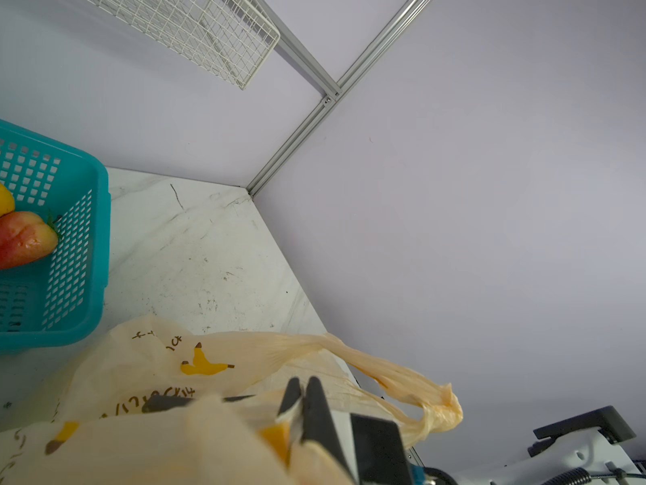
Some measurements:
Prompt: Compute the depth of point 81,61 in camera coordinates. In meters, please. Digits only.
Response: 0.373

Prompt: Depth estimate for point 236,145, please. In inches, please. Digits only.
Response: 28.3

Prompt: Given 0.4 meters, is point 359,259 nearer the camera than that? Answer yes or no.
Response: no

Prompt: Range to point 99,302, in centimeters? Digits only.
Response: 27.9

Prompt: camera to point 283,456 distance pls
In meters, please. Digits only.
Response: 0.063

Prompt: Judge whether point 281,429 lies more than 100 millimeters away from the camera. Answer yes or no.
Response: no

